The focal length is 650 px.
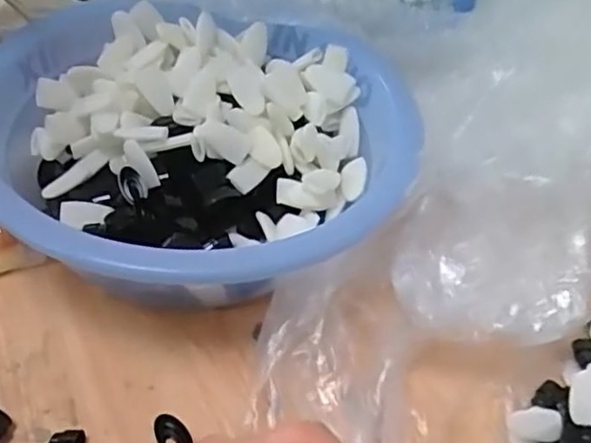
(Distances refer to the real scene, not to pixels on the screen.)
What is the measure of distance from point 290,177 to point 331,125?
2.91 inches

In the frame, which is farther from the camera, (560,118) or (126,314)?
(560,118)

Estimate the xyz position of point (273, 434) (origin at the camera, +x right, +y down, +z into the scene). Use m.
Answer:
(-0.009, 0.088, 0.266)

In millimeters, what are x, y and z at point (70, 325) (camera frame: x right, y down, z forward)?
(-168, 78, 467)

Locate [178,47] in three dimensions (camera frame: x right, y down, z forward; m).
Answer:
(-0.107, -0.159, 0.582)

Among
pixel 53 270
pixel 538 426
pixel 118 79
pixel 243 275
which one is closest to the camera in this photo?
pixel 243 275

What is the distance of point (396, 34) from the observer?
60.1cm

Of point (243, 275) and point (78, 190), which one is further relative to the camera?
point (78, 190)

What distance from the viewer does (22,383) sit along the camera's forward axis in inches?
16.65

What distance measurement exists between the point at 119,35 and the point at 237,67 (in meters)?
0.12

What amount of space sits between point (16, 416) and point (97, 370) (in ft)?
0.21

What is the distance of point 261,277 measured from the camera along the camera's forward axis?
38.4 centimetres

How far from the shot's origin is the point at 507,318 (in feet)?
1.39

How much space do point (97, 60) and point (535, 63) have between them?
15.06 inches

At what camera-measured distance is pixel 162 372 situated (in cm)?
45.3

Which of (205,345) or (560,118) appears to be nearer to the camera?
(205,345)

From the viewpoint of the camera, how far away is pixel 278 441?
26.3 centimetres

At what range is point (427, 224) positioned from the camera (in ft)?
1.57

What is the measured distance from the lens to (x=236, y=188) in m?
0.54

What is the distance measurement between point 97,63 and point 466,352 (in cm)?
39.6

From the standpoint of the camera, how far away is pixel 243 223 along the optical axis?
53.1 cm

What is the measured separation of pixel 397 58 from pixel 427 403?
0.30m

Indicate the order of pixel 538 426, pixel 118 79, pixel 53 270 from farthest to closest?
pixel 118 79
pixel 53 270
pixel 538 426
